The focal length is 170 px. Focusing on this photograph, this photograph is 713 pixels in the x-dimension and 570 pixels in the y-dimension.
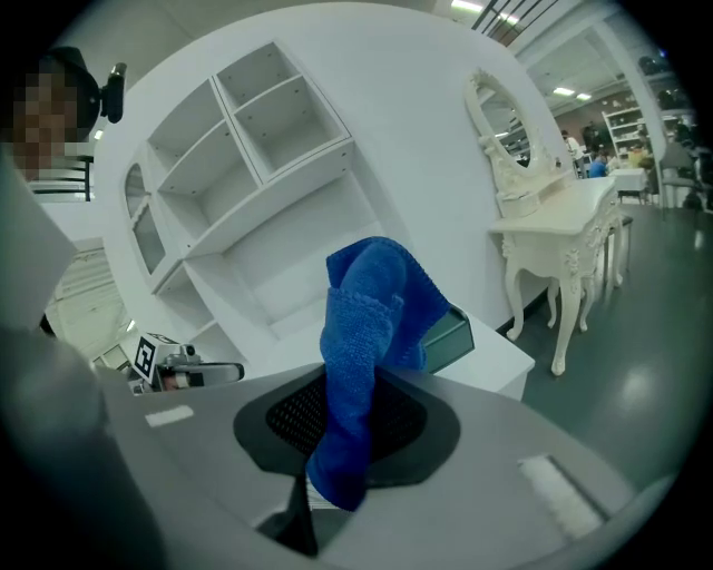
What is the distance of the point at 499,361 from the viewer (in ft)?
0.67

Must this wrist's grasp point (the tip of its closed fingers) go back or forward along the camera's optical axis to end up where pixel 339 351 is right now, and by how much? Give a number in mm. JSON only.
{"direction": "back", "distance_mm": 25}

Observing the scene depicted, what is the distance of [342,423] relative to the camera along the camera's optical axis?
0.08 meters

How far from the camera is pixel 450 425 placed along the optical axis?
4.1cm

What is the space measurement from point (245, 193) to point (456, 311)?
88.2 centimetres

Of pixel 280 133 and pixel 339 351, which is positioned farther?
pixel 280 133

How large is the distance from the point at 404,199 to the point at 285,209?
20.70 inches

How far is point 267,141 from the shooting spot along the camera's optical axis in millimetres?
564

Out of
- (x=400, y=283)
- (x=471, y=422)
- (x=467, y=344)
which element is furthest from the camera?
(x=467, y=344)

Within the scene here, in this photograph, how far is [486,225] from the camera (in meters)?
0.72

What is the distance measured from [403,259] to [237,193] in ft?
2.82

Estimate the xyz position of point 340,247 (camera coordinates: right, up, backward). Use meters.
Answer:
(-0.064, 0.150, -0.729)

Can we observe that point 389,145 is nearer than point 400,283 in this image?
No

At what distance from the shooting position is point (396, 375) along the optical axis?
0.08 meters

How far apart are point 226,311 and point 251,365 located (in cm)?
23.8

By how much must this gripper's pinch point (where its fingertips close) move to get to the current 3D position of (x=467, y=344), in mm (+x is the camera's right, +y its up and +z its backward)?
(199, -54, -140)

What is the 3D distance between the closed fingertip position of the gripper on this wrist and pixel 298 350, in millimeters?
566

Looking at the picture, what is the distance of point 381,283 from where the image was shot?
0.339ft

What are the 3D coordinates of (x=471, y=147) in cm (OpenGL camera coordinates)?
(58.8, 67.7, -61.0)

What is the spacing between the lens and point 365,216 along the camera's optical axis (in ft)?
2.28

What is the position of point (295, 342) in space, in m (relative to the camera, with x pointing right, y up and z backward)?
(-0.247, -0.254, -0.662)

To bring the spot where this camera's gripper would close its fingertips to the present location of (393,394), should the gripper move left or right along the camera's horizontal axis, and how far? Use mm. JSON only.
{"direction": "right", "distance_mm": 26}

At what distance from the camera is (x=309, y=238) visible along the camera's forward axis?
2.340 feet

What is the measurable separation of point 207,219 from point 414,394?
3.291ft

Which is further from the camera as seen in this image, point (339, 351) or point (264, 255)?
point (264, 255)

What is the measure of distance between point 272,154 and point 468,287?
1.17 metres

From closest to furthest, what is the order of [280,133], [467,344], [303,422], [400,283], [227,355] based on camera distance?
[303,422] → [400,283] → [467,344] → [280,133] → [227,355]
